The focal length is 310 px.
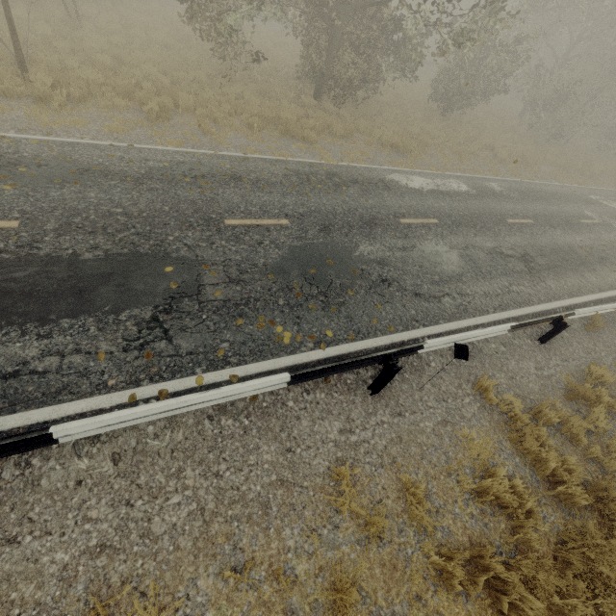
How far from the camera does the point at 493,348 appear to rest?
6832 millimetres

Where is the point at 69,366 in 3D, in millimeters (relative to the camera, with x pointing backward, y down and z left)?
(-4133, 781, 3196)

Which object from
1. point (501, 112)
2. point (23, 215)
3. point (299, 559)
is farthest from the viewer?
point (501, 112)

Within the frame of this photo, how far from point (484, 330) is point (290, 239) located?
14.5ft

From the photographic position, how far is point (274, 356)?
5.08 m

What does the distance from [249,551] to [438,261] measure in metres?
7.40

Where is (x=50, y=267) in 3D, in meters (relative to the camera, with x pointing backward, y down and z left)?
(-4.97, -0.66, 4.16)

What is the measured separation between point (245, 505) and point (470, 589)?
9.31 ft

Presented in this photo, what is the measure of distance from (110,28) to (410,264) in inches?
708

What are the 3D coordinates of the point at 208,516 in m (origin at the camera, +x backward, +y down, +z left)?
(-3.63, 2.45, 1.17)

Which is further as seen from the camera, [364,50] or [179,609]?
[364,50]

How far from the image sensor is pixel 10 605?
2.83m

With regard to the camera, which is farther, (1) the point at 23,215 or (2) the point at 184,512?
(1) the point at 23,215

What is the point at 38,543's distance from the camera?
313 cm

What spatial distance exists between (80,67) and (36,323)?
10.7 metres

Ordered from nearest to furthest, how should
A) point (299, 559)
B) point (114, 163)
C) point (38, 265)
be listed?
point (299, 559) → point (38, 265) → point (114, 163)

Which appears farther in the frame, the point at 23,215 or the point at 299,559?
the point at 23,215

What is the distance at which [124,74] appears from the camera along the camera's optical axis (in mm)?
10789

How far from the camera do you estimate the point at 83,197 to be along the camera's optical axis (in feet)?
20.4

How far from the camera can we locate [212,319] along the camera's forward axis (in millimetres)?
5184

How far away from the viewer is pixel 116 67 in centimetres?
1127

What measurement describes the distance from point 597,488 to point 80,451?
7550 mm

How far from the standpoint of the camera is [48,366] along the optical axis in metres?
4.06
